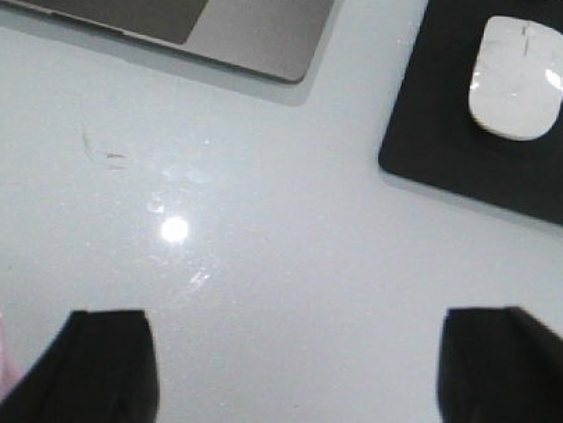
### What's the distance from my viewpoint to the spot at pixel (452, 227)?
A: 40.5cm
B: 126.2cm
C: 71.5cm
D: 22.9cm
A

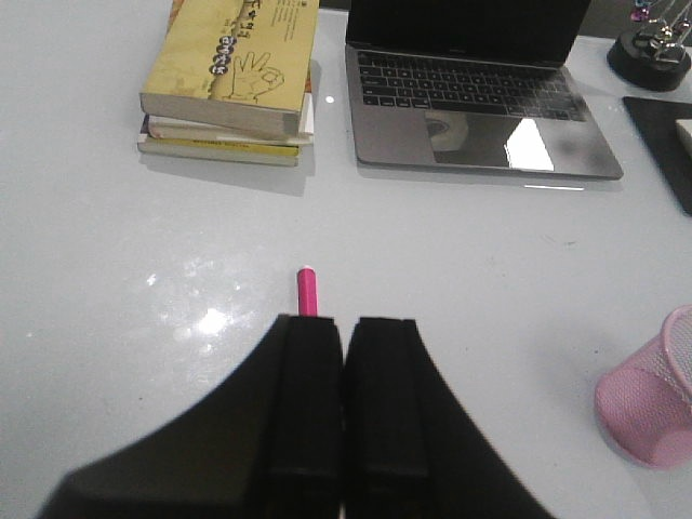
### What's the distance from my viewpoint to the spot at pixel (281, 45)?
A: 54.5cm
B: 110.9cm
A

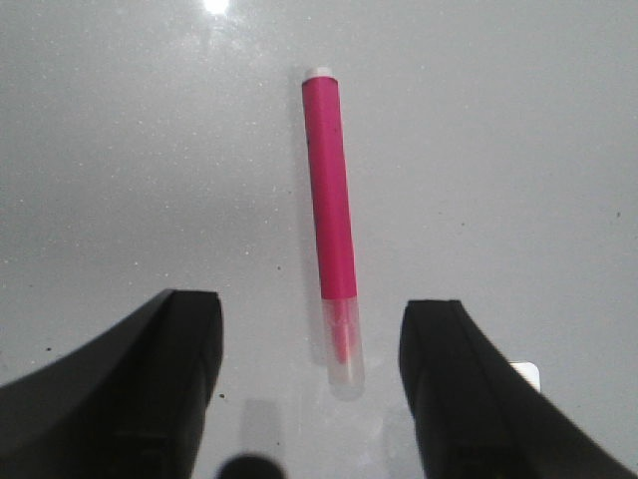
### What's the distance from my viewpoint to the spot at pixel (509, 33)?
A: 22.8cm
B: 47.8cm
A

